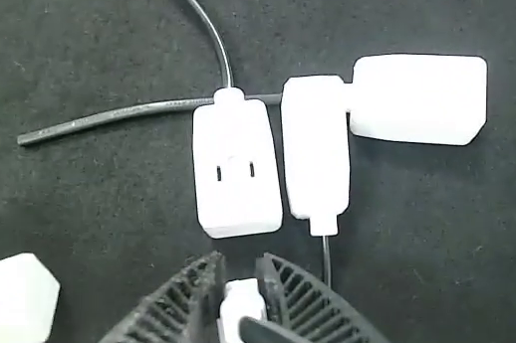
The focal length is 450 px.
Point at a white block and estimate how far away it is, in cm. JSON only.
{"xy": [315, 155], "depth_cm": 15.6}
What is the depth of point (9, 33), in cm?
19.6
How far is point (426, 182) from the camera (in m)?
0.181
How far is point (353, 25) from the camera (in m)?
0.197
